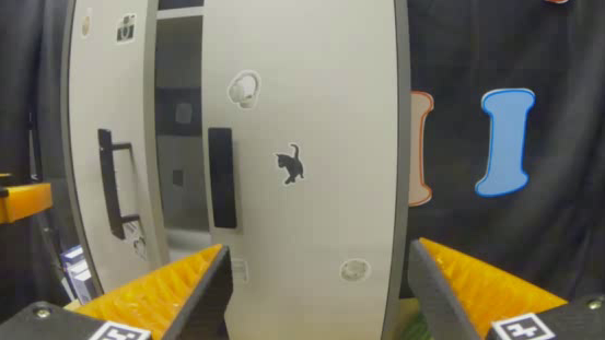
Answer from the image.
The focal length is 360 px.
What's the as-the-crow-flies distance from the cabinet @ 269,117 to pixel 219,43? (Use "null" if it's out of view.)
137 mm.
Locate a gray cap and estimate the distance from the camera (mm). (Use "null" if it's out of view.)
null
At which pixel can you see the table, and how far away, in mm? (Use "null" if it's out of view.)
null
